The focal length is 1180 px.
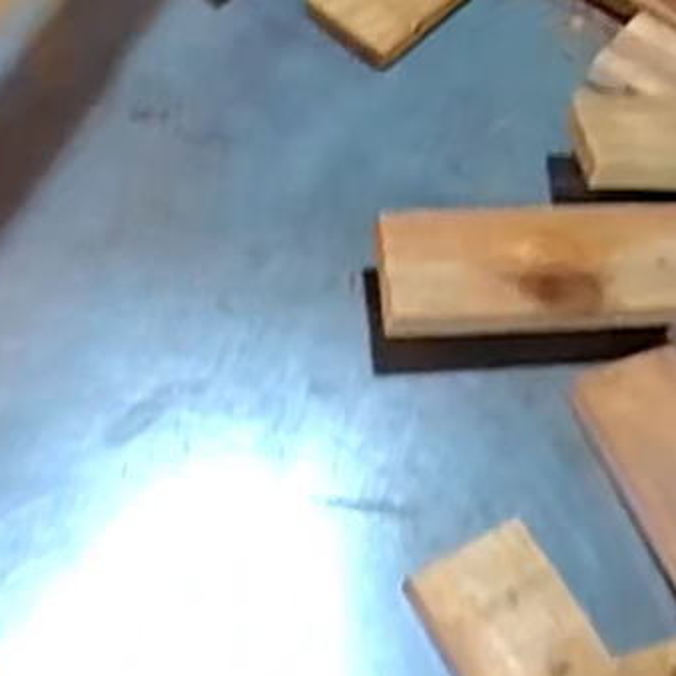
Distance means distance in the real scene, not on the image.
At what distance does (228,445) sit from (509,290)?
5.79 inches

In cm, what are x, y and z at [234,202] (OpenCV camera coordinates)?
(-5.4, -7.1, 60.8)

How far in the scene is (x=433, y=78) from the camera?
2.167 ft

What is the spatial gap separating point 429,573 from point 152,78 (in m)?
0.299

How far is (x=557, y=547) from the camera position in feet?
1.790

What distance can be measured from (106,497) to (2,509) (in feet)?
0.151

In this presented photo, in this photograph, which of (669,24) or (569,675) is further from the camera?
(669,24)

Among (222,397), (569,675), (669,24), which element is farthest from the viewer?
(669,24)

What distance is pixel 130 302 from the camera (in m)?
0.573

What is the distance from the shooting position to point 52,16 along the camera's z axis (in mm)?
634

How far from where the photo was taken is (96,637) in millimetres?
502

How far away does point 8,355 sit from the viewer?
549 millimetres

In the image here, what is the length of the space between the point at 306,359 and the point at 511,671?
169 millimetres

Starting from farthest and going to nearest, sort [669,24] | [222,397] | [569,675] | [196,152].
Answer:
[669,24]
[196,152]
[222,397]
[569,675]

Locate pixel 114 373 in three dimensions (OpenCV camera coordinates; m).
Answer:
(-0.107, 0.017, 0.555)

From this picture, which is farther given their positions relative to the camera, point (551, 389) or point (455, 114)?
point (455, 114)

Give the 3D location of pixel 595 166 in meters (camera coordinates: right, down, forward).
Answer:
(0.119, -0.081, 0.558)

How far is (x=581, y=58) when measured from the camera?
26.57 inches

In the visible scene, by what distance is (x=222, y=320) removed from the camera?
0.576 meters

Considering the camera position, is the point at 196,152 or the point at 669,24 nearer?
the point at 196,152

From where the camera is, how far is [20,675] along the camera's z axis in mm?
489

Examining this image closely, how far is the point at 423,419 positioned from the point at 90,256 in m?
0.183

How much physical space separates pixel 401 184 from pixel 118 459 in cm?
21.2
